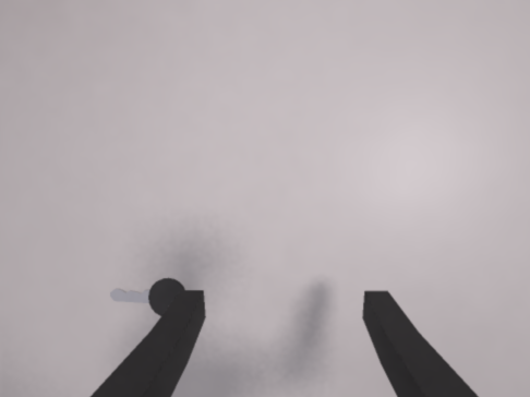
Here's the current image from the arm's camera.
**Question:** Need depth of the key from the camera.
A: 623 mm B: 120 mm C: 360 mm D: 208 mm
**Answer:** D

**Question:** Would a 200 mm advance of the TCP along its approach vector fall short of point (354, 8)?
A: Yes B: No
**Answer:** B

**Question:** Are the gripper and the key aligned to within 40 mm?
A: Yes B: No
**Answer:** B

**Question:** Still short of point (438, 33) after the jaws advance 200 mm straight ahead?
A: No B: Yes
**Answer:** A

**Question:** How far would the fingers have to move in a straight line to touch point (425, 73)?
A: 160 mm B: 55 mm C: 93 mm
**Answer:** A

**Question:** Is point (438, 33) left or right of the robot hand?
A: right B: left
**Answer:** A

